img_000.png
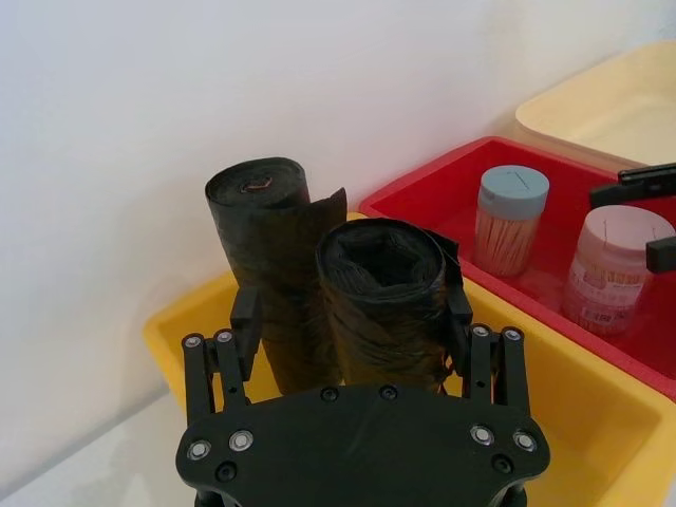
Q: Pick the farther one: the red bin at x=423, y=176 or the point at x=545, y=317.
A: the red bin at x=423, y=176
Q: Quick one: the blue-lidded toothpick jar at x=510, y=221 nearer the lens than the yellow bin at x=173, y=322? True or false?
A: false
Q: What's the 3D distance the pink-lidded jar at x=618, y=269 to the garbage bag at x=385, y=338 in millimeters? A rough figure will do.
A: ~189 millimeters
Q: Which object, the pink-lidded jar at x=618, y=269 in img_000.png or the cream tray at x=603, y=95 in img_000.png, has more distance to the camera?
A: the cream tray
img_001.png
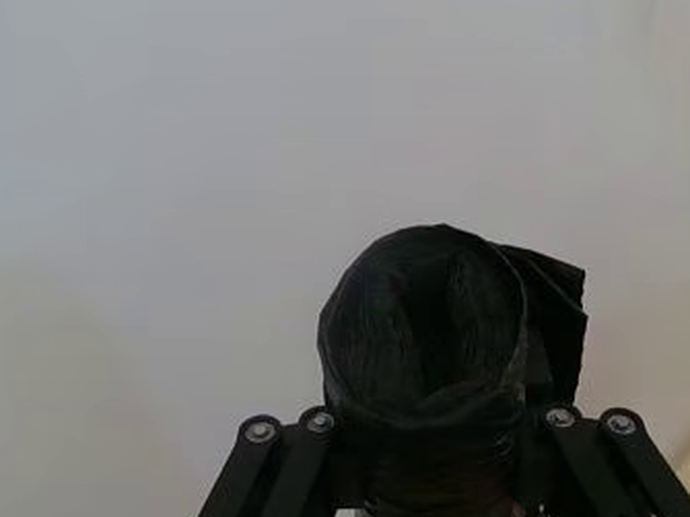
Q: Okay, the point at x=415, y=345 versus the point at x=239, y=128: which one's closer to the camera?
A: the point at x=415, y=345
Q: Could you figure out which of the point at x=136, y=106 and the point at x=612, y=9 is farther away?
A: the point at x=612, y=9
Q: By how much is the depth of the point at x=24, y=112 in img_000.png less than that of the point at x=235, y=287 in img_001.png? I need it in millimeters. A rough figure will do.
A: 97 millimeters
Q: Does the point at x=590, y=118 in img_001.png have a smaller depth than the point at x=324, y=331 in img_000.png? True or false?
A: false
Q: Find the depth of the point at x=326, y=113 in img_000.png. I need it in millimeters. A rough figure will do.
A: ~293 millimeters
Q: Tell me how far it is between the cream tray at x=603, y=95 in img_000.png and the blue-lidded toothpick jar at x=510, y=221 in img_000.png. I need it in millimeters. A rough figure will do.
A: ~369 millimeters
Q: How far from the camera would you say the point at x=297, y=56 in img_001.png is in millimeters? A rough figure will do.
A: ~304 millimeters
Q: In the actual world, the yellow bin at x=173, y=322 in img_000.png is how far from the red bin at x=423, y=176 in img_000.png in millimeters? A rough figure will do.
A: ~239 millimeters
